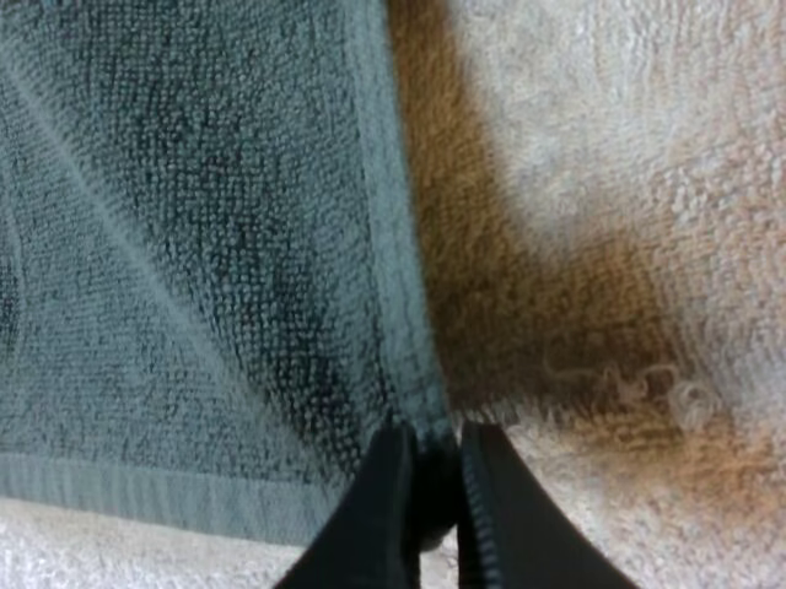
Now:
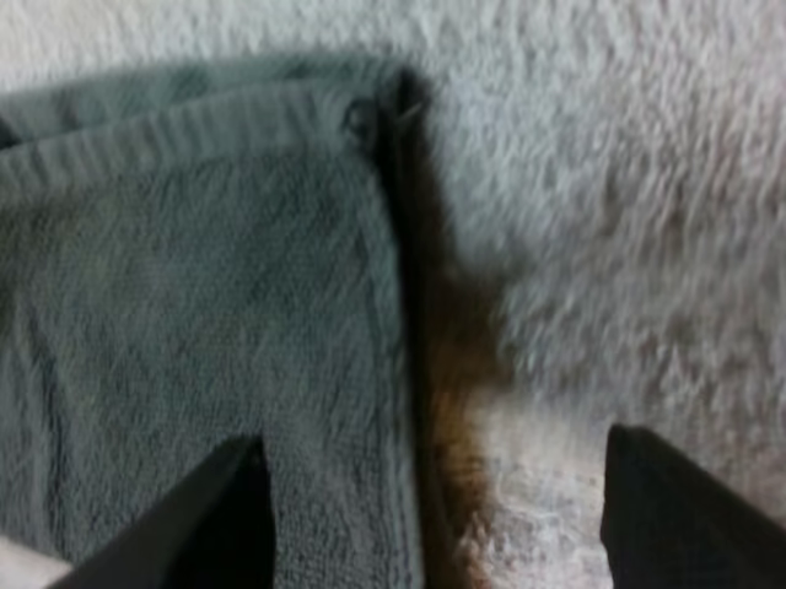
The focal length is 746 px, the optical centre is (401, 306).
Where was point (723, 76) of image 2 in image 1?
out of view
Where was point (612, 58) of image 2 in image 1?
out of view
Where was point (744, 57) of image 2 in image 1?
out of view
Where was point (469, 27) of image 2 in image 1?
out of view
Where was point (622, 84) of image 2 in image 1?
out of view
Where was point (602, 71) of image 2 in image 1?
out of view
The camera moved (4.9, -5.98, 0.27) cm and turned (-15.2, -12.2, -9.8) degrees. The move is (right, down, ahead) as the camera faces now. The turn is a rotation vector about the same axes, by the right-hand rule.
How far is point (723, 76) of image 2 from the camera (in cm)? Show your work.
Match in image 1: out of view, so can't triangulate
Depth by eye ≈ 10.6 cm
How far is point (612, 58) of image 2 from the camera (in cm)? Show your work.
Match in image 1: out of view, so can't triangulate
Depth by eye ≈ 11.5 cm
